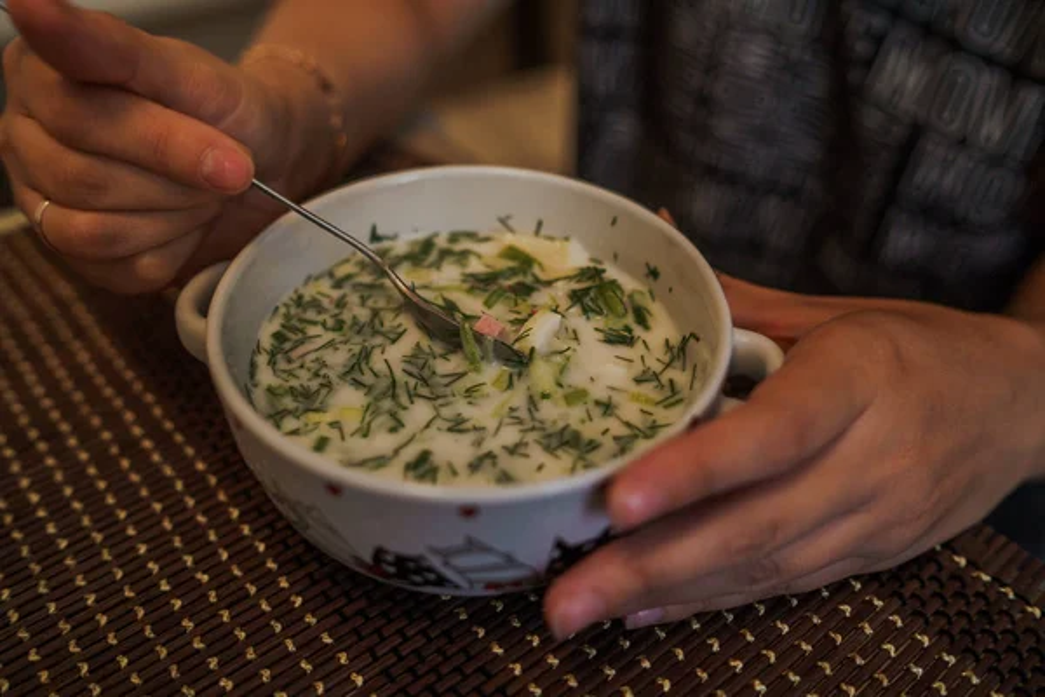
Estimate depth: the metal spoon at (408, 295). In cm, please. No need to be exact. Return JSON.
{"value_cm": 44}

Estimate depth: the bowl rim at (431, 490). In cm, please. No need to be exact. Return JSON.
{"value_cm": 34}

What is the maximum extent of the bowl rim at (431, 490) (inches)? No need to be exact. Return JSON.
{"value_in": 5}

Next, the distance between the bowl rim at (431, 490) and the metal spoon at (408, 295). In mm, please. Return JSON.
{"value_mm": 114}

